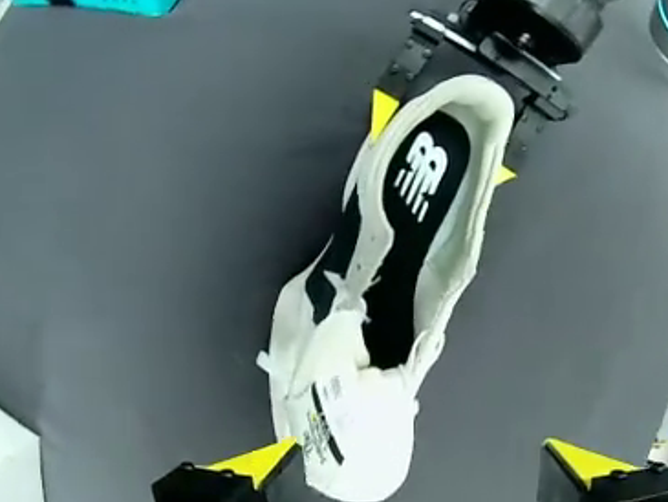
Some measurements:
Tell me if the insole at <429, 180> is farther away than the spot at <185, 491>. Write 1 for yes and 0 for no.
1
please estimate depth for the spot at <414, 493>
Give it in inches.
I'd estimate 11 in.
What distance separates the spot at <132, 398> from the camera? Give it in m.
0.28 m from the camera.
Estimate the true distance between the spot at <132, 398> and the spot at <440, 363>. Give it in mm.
263 mm or so.
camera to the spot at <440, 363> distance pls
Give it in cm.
Estimated at 30 cm.
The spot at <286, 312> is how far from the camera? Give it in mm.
The depth is 276 mm.
